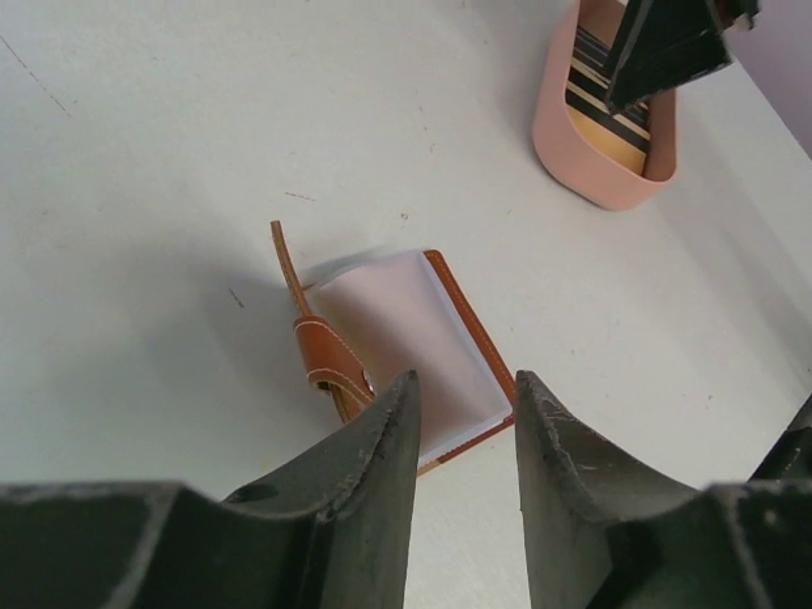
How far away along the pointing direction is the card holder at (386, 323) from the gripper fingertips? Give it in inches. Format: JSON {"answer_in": 3.4}
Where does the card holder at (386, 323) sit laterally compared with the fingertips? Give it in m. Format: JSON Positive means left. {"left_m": 0.039}
